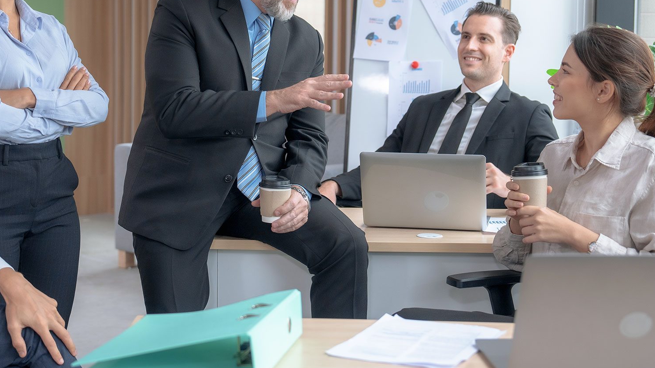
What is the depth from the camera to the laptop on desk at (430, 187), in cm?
251.8
